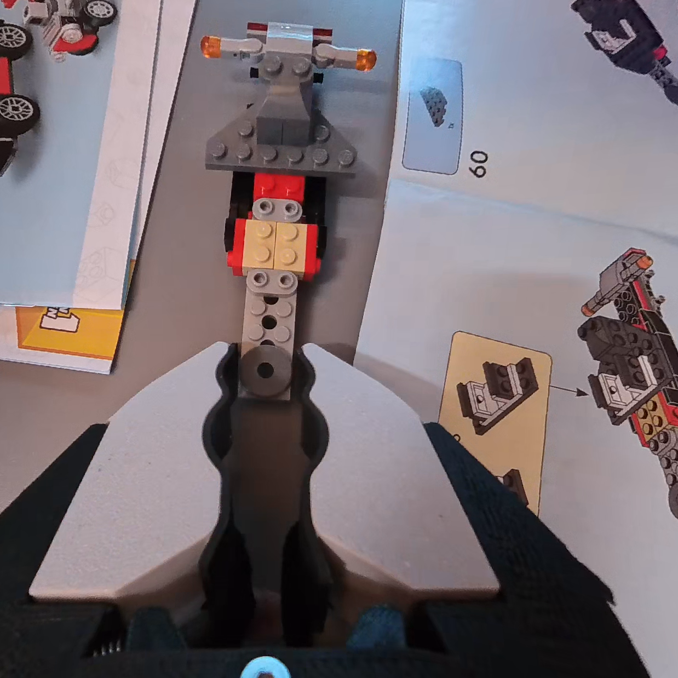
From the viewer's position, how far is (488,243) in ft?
0.565

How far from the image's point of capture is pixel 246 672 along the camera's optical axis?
0.046 m

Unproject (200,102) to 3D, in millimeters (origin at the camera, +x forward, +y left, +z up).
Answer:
(173, 56, 90)

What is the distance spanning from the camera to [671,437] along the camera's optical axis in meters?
0.159

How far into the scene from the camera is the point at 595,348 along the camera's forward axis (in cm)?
16.6

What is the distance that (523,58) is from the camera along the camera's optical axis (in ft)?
0.676

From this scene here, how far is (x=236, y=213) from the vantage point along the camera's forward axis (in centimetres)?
14.7

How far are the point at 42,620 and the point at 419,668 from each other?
0.160ft

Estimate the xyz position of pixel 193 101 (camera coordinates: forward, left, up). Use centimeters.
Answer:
(17.2, 5.9, 9.0)

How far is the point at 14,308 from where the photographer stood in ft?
0.430

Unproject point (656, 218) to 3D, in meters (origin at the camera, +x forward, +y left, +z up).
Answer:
(0.189, -0.112, 0.041)

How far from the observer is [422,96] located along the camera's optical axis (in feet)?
0.625

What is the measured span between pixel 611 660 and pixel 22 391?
0.151 meters

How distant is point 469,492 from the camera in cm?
8.0
